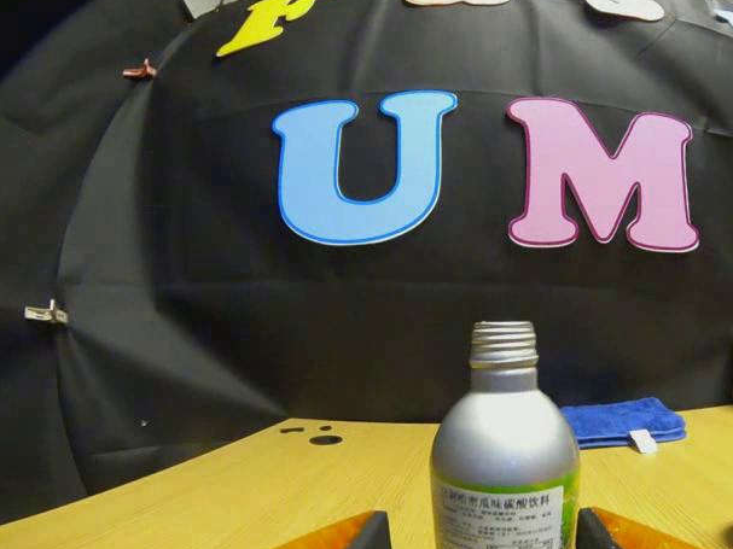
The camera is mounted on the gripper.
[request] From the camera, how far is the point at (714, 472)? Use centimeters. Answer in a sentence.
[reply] The range from the camera to the point at (714, 472) is 23.0 cm.
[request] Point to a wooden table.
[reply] (290, 488)
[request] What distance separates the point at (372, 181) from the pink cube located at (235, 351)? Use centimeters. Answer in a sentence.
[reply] I don't see a pink cube.
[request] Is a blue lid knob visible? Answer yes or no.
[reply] No.
